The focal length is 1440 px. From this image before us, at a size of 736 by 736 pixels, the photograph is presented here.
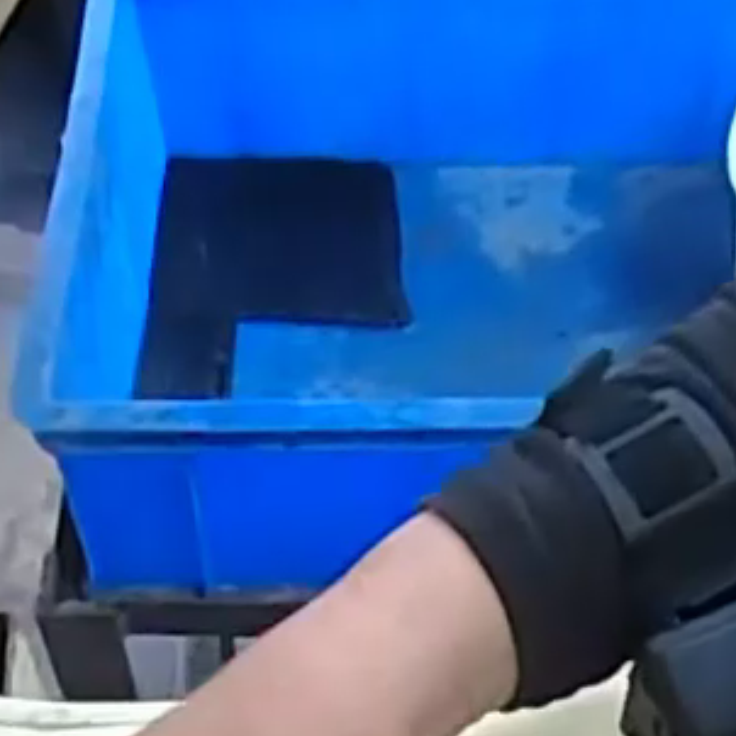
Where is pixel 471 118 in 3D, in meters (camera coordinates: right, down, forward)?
(0.063, -0.149, 0.876)

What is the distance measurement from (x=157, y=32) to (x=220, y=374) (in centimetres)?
19.0

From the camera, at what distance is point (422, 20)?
82.6cm

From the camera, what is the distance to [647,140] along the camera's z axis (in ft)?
2.88

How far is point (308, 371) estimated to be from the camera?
79.9 cm

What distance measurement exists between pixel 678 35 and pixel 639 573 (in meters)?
0.56

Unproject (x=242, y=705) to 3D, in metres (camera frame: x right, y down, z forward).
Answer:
(-0.026, 0.070, 0.295)

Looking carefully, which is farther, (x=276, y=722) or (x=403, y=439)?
(x=403, y=439)

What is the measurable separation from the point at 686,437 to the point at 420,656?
85 millimetres

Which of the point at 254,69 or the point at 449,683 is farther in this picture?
the point at 254,69

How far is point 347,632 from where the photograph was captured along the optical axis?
0.996ft

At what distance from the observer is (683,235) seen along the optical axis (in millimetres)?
853

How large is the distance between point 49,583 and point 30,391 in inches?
5.19

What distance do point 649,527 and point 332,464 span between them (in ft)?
0.96

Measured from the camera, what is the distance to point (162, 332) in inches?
33.51

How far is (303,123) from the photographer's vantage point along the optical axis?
2.886 ft

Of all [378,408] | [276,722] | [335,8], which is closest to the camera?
[276,722]

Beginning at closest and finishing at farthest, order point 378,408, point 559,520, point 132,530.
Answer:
point 559,520, point 378,408, point 132,530

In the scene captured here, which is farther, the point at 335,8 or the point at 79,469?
the point at 335,8

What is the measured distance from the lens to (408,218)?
90.8 cm

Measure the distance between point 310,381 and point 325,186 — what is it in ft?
0.57

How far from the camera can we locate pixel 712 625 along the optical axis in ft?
1.06

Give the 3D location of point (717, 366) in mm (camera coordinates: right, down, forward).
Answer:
(85, 0, 346)
